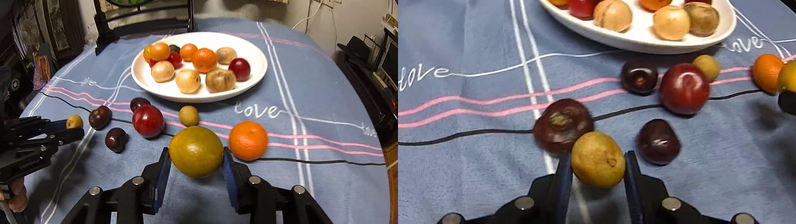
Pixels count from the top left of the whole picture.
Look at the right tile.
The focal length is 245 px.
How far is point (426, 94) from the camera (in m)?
0.178
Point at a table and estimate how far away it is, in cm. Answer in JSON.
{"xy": [438, 161], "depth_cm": 14.7}
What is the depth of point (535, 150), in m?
0.165
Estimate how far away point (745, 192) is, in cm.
15.0
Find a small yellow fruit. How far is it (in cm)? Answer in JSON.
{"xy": [597, 165], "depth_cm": 10.6}
